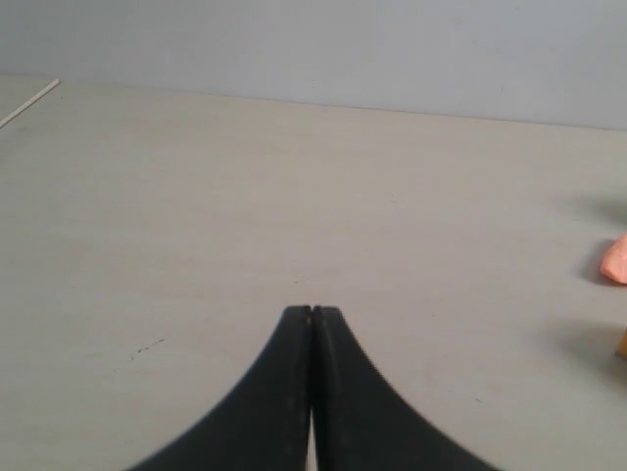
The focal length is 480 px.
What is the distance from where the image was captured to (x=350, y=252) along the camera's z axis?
42.0 centimetres

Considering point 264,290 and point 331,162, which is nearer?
point 264,290

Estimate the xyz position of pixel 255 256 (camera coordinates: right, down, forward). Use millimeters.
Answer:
(-48, 36, 409)

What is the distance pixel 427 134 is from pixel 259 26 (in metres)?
0.26

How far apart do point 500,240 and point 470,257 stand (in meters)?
0.04

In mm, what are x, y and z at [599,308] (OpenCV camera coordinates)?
(225, 74, 382)

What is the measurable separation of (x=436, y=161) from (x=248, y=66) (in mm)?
286

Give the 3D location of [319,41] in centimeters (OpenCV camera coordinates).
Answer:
(1.1, -22.4, 63.0)

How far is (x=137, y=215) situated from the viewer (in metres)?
0.45

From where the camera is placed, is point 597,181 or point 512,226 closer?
point 512,226

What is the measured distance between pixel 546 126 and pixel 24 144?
0.65m

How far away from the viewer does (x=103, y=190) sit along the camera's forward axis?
0.48m

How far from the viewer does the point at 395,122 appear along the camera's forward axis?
651mm

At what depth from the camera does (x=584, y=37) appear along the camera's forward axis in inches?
23.86

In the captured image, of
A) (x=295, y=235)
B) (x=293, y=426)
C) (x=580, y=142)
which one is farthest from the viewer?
(x=580, y=142)

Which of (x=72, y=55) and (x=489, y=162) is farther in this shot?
(x=72, y=55)

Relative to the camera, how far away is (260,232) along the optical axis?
43.7cm

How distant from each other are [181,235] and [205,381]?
154 millimetres

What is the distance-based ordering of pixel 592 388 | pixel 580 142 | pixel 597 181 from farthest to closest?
pixel 580 142
pixel 597 181
pixel 592 388

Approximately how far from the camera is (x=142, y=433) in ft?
0.92

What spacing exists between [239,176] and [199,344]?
0.22 meters

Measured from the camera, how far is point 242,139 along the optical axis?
1.913ft

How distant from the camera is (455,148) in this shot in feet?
1.96
